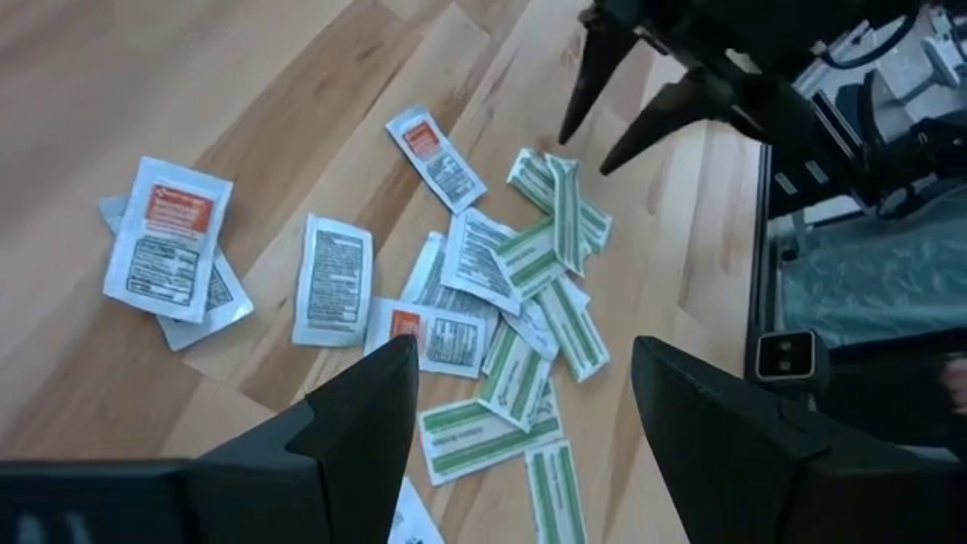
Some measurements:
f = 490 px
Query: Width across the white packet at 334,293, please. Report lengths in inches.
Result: 1.3 inches.
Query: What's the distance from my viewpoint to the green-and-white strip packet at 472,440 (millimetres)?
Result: 247 millimetres.
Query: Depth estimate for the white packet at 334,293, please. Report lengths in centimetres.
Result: 22.3 centimetres.
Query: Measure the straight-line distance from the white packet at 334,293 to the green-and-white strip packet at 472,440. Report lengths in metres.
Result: 0.100 metres.
